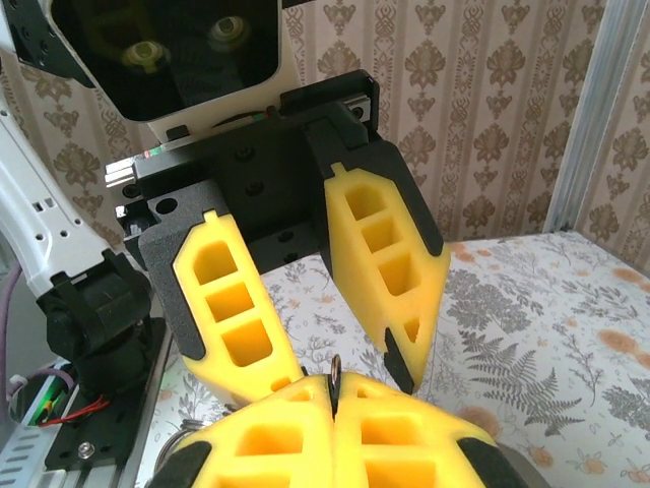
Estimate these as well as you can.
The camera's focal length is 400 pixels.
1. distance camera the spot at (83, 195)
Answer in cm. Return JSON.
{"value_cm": 64.7}
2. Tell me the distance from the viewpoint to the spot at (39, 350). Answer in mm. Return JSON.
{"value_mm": 485}
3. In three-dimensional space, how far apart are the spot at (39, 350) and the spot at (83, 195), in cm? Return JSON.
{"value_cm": 26.9}
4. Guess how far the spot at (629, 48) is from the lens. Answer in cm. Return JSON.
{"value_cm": 64.2}
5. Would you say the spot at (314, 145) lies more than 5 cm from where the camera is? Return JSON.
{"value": true}
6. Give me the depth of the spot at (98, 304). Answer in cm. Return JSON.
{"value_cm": 35.3}
